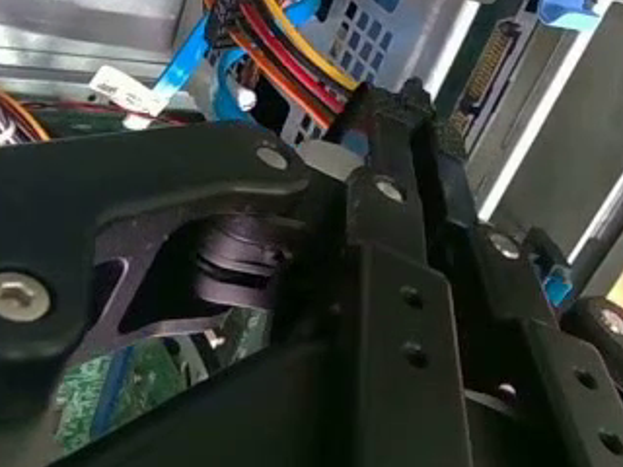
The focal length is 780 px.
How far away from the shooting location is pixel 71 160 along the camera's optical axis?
0.297ft

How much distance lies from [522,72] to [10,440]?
0.552 ft

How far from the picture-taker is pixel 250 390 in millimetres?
79

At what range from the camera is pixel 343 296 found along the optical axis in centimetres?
9.2

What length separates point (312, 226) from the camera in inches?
4.46

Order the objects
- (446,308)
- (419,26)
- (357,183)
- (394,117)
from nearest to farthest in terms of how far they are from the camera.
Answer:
(446,308) → (357,183) → (394,117) → (419,26)

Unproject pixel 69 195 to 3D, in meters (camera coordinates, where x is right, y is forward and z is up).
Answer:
(-0.027, 0.086, 0.004)

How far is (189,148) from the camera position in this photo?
4.08 inches

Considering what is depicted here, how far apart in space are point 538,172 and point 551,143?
12 millimetres

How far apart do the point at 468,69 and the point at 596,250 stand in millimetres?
91

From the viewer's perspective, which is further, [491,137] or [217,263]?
[491,137]

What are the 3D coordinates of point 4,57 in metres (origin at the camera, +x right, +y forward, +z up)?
(-0.116, 0.293, 0.067)

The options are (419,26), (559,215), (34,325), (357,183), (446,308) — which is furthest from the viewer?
(559,215)

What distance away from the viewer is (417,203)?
0.393 feet

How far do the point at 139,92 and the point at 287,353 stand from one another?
0.189m

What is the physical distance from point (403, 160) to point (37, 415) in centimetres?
7.7

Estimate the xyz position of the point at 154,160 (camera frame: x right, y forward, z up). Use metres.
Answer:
(-0.020, 0.098, 0.009)

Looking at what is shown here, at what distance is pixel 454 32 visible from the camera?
190 millimetres

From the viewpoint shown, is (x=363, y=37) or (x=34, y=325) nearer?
(x=34, y=325)

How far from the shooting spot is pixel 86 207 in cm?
8.5

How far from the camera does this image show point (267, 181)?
10.6 cm
